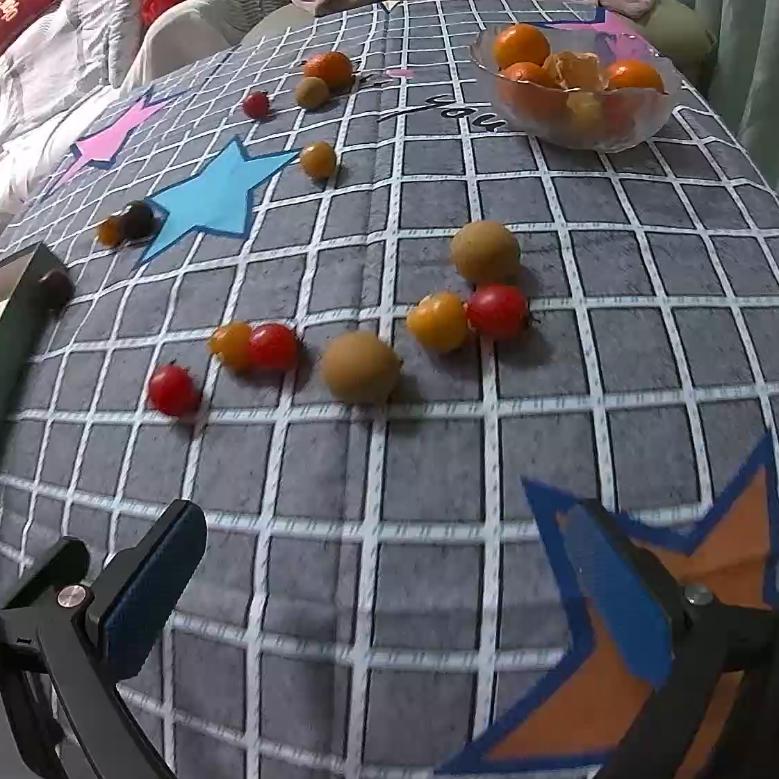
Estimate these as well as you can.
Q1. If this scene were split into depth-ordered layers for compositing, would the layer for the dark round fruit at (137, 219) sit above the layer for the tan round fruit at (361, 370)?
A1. No.

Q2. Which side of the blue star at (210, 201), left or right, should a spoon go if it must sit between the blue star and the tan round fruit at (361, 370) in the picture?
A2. Right.

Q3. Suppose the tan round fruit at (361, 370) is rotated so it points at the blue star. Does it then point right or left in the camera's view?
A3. Left.

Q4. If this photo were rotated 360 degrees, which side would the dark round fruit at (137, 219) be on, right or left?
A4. Left.

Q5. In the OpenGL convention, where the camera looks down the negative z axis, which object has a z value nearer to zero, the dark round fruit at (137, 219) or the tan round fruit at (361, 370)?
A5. The tan round fruit.

